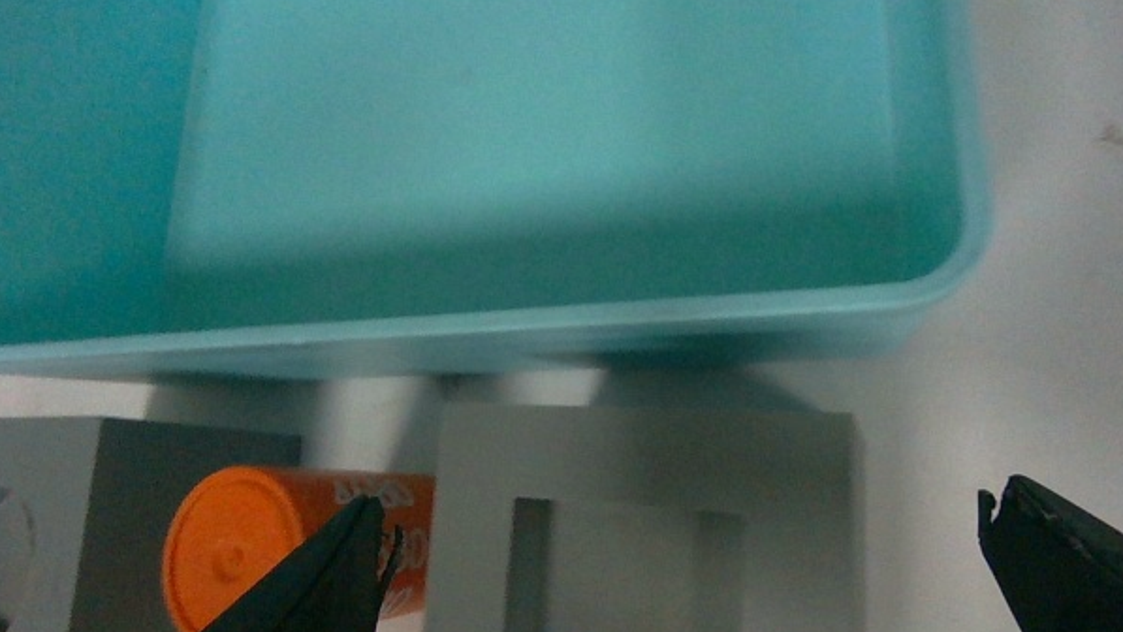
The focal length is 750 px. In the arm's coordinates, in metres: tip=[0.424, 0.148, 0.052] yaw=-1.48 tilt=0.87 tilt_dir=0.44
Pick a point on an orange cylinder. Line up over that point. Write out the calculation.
Orange cylinder: pixel (245, 514)
Spot straight below the gripper: (734, 519)
Gap right in the picture ≈ -0.122 m
Gap up in the picture ≈ 0.000 m
Picture right, in the arm's axes = (cos(yaw), sin(yaw)) = (cos(-1.48), sin(-1.48)) = (0.091, -0.996)
Picture up, in the arm's axes = (-sin(yaw), cos(yaw)) = (0.996, 0.091)
Move = gap right × picture right + gap up × picture up = -0.122 × (0.091, -0.996) + 0.000 × (0.996, 0.091) = (-0.011, 0.122) m
New position = tip + move = (0.424, 0.148) + (-0.011, 0.122) = (0.413, 0.270) m
Distance to move = √((-0.011)² + 0.122²) = 0.122 m
Lined up to begin with (within 0.02 m)? 0.122 ≥ 0.02, so no
